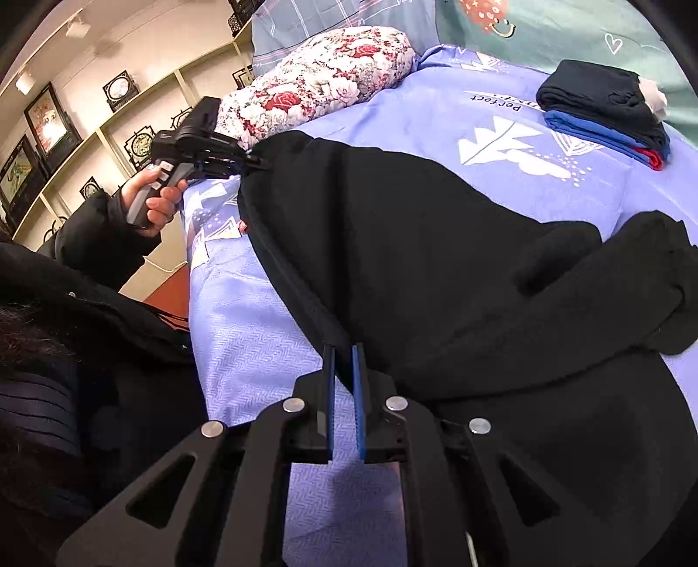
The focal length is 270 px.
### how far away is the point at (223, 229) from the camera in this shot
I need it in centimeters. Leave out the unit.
31.6

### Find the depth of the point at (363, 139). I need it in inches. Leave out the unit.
16.3

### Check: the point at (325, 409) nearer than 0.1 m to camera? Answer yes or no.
Yes.

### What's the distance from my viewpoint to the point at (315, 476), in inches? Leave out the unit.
4.5

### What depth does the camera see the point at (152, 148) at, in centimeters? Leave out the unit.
25.9

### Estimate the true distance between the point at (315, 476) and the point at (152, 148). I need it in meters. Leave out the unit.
0.404

